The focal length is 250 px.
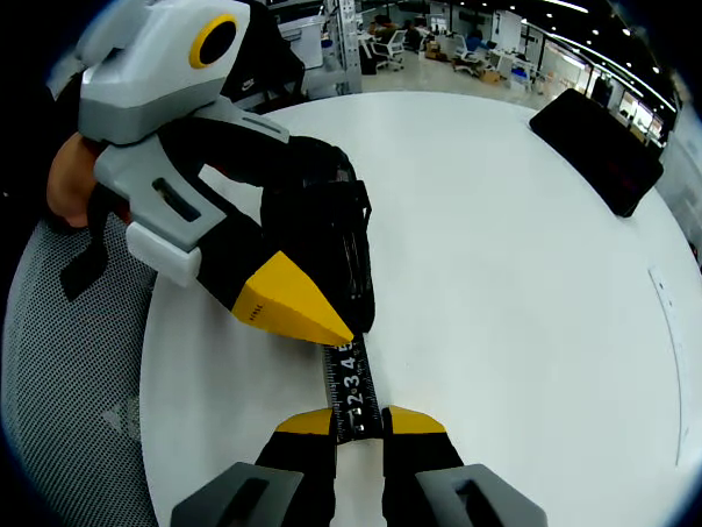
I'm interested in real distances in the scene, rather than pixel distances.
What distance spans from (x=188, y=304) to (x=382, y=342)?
0.163 metres

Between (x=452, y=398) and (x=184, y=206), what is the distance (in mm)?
166

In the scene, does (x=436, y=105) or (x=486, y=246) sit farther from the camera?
(x=436, y=105)

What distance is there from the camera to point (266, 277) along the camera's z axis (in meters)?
0.085

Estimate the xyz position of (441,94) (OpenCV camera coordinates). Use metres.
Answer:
(0.174, -0.345, 0.387)

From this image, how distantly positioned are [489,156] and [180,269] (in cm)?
31.6

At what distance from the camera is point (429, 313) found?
0.151 metres

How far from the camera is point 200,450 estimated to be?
0.109 metres

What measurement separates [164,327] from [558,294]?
32.8cm

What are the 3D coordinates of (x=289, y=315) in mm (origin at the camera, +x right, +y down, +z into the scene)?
(-23, 19, 88)

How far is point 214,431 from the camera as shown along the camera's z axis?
119 millimetres

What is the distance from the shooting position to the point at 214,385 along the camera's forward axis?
5.41 inches

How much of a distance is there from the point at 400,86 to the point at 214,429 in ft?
10.297

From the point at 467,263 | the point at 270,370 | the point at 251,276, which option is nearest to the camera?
the point at 251,276

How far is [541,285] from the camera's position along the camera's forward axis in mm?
147

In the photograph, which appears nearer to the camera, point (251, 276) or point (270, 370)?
point (251, 276)

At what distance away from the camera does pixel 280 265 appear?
0.090 m

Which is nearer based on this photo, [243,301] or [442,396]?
[243,301]

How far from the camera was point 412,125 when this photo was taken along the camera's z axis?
302 mm

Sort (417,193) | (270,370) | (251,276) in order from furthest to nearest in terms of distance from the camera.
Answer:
(417,193)
(270,370)
(251,276)

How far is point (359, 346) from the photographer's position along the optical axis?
0.393ft

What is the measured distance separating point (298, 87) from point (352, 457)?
1.071m

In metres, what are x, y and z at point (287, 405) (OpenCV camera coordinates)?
(-0.040, 0.085, 0.128)
